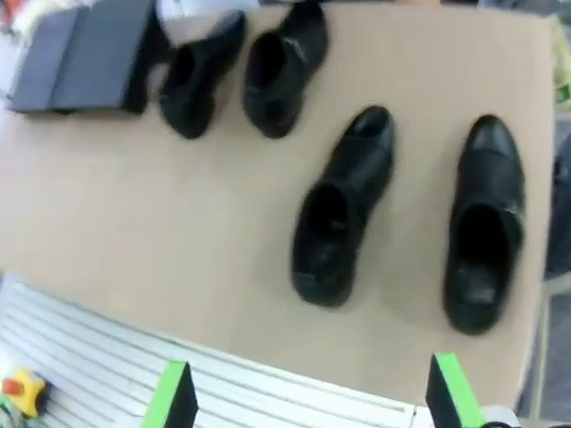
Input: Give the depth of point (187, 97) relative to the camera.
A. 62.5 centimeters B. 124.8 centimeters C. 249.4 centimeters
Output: A. 62.5 centimeters
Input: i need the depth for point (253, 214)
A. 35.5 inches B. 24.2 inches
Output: B. 24.2 inches
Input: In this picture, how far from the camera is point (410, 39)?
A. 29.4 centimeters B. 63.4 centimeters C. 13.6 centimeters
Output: B. 63.4 centimeters
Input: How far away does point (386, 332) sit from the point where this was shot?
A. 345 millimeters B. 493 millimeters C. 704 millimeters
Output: B. 493 millimeters
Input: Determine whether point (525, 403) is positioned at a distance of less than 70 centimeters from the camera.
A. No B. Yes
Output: A. No
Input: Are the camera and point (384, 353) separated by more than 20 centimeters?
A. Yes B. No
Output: A. Yes
